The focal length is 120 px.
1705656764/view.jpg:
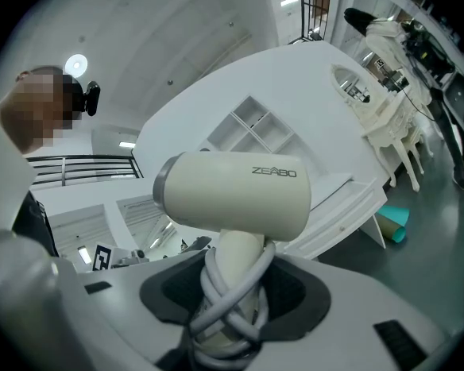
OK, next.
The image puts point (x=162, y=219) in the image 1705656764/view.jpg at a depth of 3.96 m.
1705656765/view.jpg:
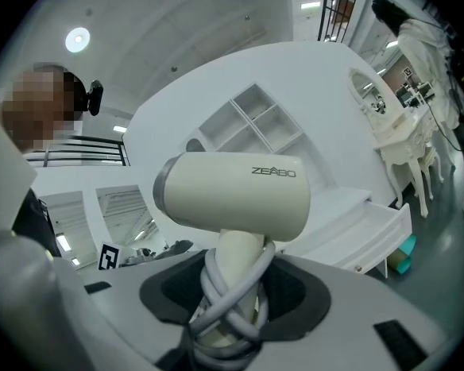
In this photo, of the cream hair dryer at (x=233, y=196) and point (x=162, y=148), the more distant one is point (x=162, y=148).
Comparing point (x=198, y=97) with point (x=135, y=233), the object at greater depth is point (x=135, y=233).
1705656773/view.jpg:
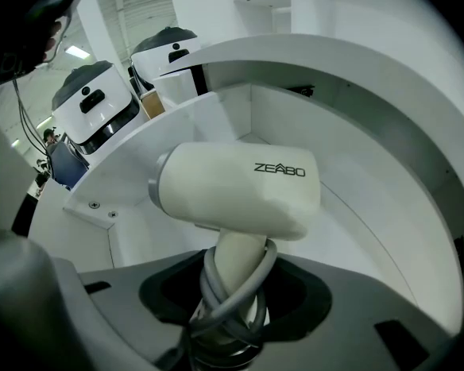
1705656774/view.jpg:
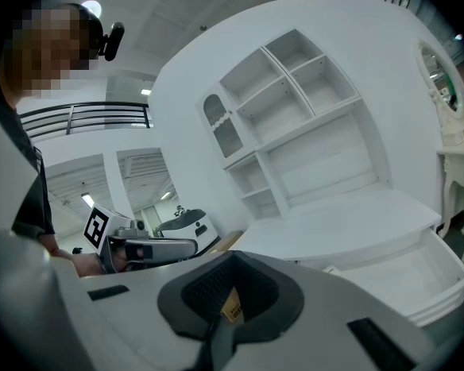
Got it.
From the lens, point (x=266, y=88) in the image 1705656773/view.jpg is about 0.12 m away.
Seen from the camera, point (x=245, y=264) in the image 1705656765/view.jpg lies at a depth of 0.08 m.
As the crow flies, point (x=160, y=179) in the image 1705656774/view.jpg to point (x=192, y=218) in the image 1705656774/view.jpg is 3.23 m.
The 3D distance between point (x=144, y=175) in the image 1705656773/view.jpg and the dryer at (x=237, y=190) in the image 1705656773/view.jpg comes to 0.13 m.
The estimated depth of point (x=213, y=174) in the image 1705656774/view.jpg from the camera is 1.36 m.
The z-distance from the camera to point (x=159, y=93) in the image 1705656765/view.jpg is 1.67 m.
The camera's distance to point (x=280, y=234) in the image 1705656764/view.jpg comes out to 0.09 m.
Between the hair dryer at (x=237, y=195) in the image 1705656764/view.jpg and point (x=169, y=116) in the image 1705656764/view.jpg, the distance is 2.49 m.
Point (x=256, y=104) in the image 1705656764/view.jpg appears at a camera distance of 1.21 m.
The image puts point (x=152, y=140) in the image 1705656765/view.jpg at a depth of 1.73 m.
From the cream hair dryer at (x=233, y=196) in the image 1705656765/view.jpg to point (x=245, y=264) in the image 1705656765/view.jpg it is 0.05 m.
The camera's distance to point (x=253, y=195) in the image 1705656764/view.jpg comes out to 0.08 m.
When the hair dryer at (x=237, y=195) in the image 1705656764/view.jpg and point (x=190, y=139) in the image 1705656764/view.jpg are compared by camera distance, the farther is point (x=190, y=139) in the image 1705656764/view.jpg.
